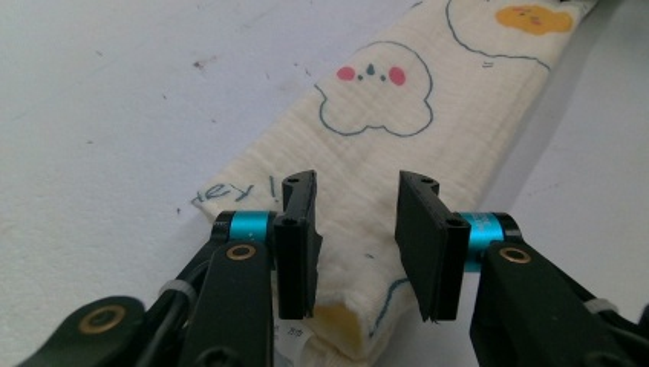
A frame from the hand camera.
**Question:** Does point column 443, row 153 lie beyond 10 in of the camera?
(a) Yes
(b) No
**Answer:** b

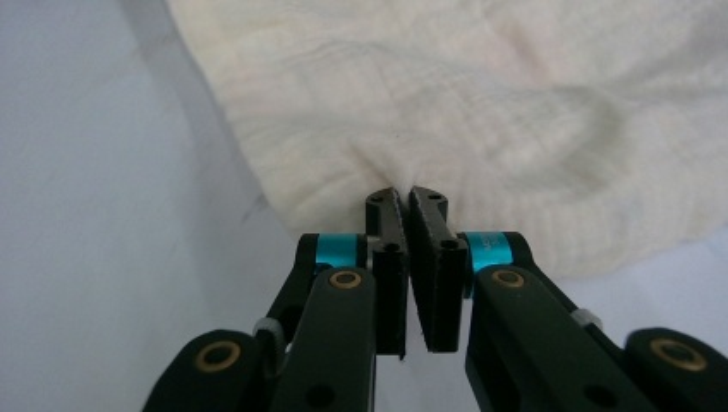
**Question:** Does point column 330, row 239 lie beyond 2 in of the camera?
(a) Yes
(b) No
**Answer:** a

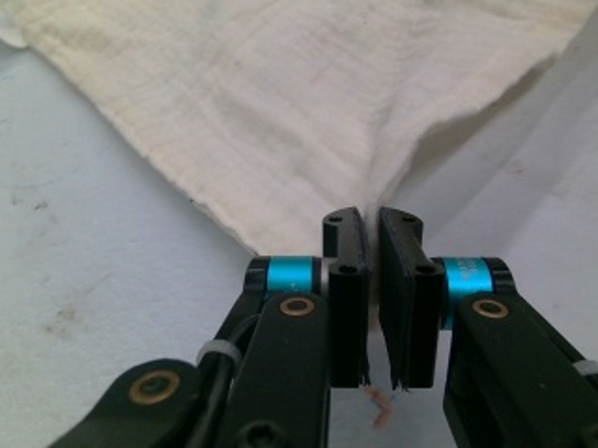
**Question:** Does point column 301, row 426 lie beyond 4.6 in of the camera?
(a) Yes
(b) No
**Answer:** b

